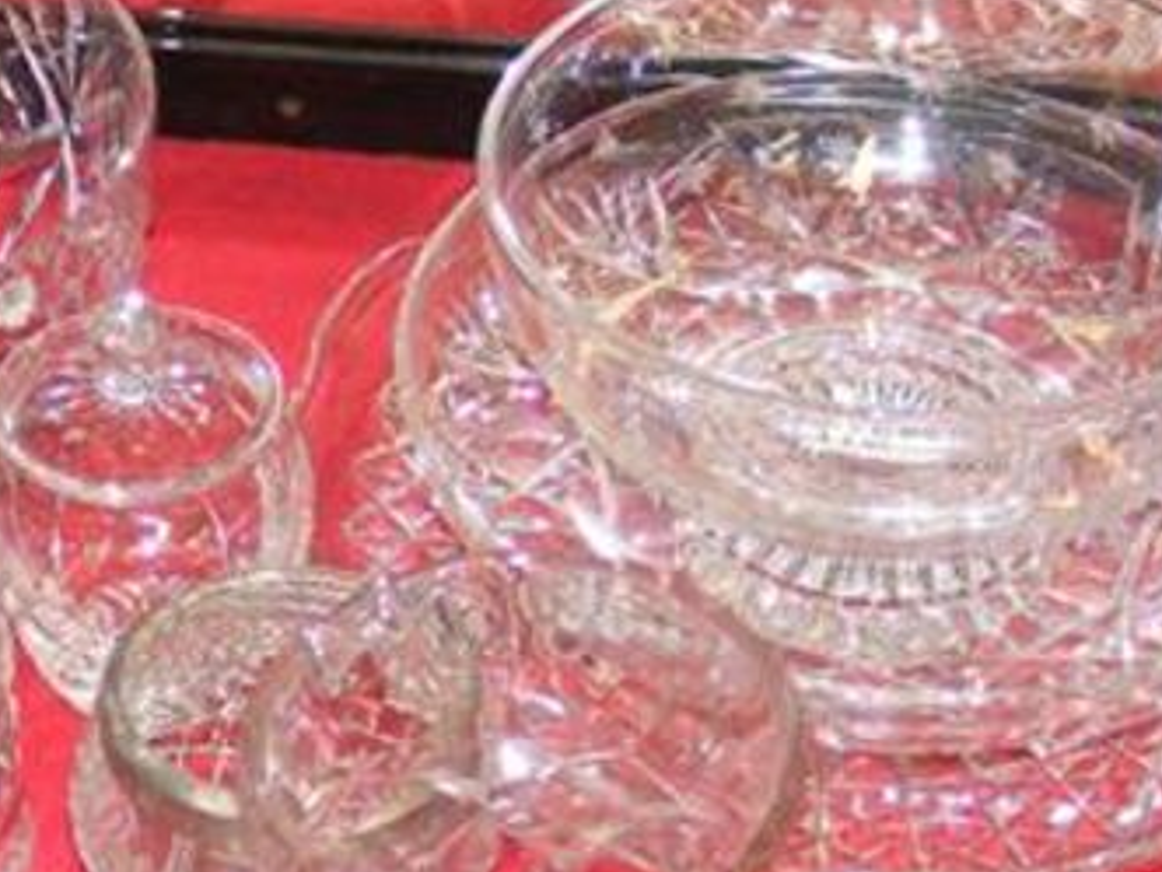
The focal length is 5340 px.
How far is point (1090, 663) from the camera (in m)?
1.335
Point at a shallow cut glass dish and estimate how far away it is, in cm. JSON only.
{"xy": [894, 246], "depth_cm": 146.0}
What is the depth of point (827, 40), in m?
1.477
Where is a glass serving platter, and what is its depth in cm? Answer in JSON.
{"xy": [915, 786], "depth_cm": 133.9}
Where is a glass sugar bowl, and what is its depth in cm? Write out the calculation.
Position in the image: (134, 474)
Edge pixels: (36, 667), (218, 316)
Span in pixels = √((218 − 36)² + (667 − 316)²) = 395 px
Real span ≈ 10.4 cm
Depth = focal length × real span / span in pixels = 5340 × 10.4 / 395 = 140.6 cm
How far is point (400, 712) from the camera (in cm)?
127.3
